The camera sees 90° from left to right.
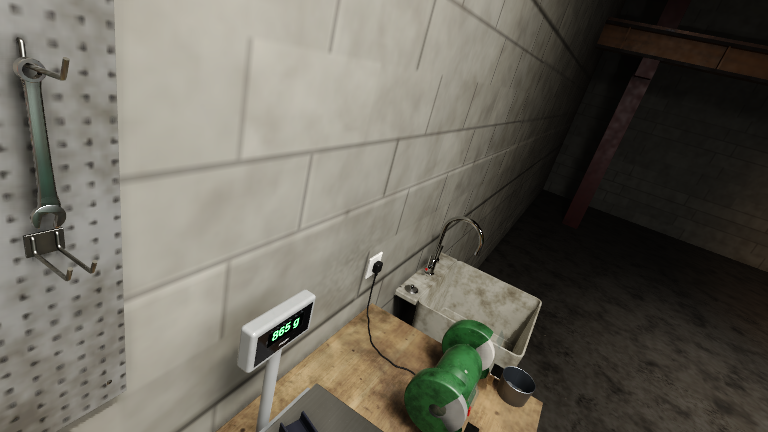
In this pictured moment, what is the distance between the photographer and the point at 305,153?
2.647 feet

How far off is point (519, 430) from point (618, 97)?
751.4 centimetres

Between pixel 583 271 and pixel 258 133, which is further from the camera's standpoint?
pixel 583 271

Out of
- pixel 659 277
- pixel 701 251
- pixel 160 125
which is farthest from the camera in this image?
pixel 701 251

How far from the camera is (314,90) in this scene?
75.2 centimetres

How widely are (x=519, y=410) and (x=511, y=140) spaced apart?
77.70 inches

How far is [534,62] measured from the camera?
7.739 ft

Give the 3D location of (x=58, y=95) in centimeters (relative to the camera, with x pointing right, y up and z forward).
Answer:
(-33.1, 12.3, 39.0)

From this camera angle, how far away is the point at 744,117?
6.20 m

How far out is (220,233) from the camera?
691mm

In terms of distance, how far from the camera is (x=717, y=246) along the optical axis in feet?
22.21

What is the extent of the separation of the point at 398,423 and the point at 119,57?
105.9 cm

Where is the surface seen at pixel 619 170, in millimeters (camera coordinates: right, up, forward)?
(4444, 859, 7229)

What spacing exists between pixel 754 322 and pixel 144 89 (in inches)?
249.05

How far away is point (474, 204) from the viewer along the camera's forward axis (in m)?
2.54

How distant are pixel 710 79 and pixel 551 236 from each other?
13.076 feet

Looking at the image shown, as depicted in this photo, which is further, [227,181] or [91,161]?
[227,181]

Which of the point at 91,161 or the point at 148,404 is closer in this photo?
the point at 91,161

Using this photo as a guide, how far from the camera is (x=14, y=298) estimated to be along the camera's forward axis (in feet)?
1.41

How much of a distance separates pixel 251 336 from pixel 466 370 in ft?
2.12

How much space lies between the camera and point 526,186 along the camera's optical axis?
16.173 ft

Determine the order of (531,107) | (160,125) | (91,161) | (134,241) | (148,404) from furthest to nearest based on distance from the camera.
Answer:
(531,107)
(148,404)
(134,241)
(160,125)
(91,161)

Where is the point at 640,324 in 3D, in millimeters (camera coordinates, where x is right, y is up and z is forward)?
(2546, -1077, 3802)
